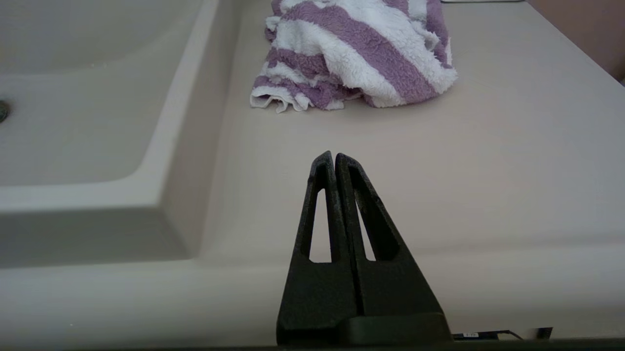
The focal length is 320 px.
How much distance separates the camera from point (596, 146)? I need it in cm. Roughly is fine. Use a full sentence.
The z-distance from the camera to point (596, 146) is 25 cm.
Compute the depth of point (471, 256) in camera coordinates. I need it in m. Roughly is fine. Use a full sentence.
Seen from the camera, point (471, 256) lies at a depth of 0.19 m.
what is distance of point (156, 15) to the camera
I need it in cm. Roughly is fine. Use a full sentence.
From where the picture was taken, point (156, 15) is about 35 cm away.
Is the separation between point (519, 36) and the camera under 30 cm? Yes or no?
no
